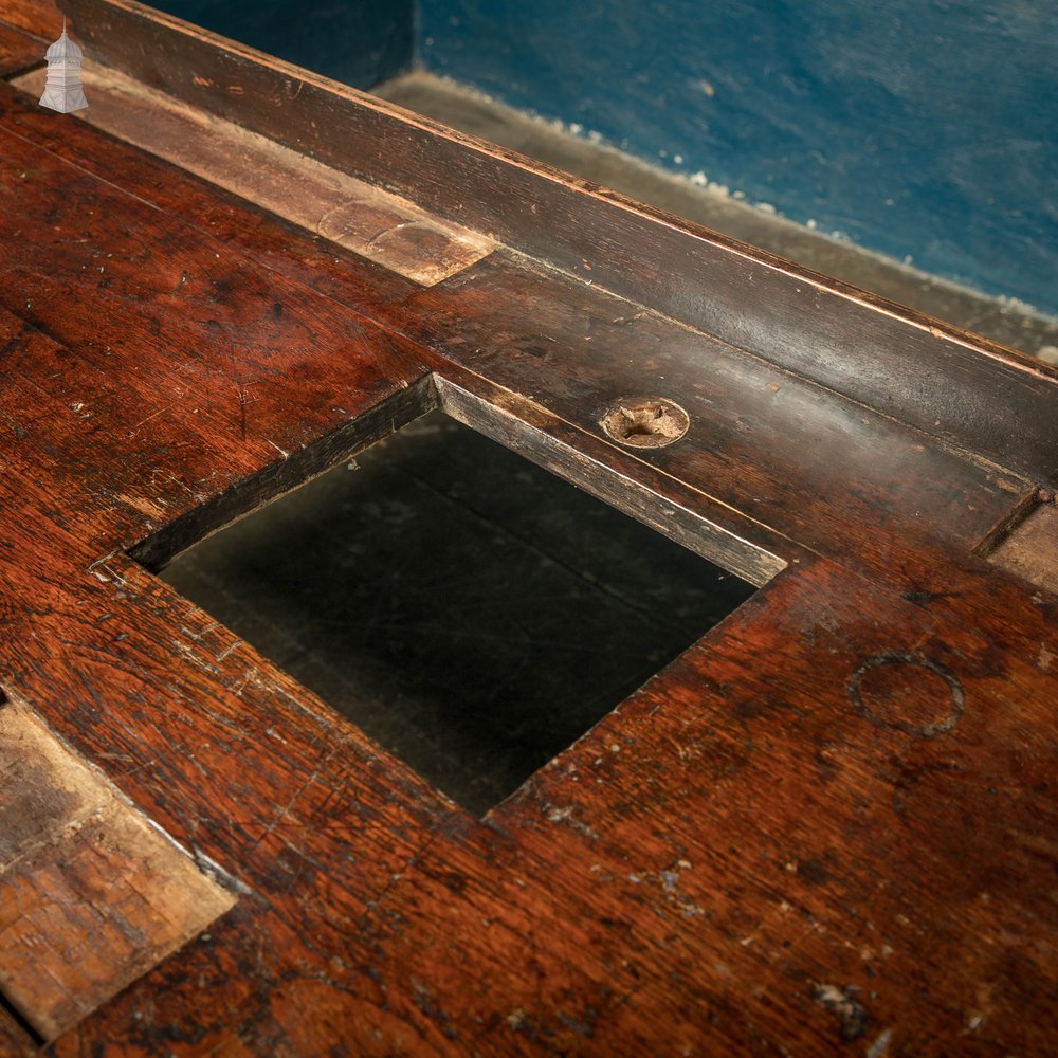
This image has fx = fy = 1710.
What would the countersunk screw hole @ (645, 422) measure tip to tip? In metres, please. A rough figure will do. approx. 0.07 m
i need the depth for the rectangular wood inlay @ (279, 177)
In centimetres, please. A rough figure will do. approx. 158 cm
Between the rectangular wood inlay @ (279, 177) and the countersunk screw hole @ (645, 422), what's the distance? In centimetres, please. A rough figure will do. approx. 48 cm
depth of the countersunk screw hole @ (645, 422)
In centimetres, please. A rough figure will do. approx. 132 cm
